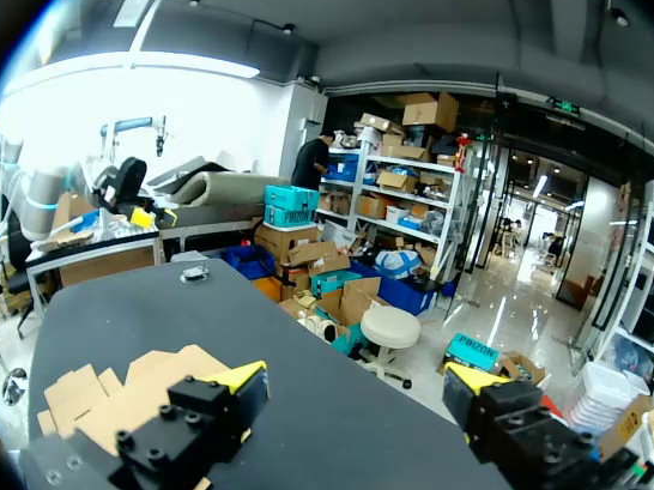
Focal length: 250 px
Say which is nearer to the lens: point (x=407, y=173) or point (x=470, y=139). Reply in plain English.
The closer one is point (x=470, y=139).
Say which is nearer to the lens: point (x=433, y=371) or point (x=433, y=173). Reply in plain English.
The closer one is point (x=433, y=371).
Say which is nearer to the lens: point (x=252, y=229) or point (x=518, y=179). Reply in plain English.
The closer one is point (x=252, y=229).
Find the distance between point (x=177, y=126) and the camera. (Unit: feet) Reply in plain English.
Estimated at 8.2 feet.
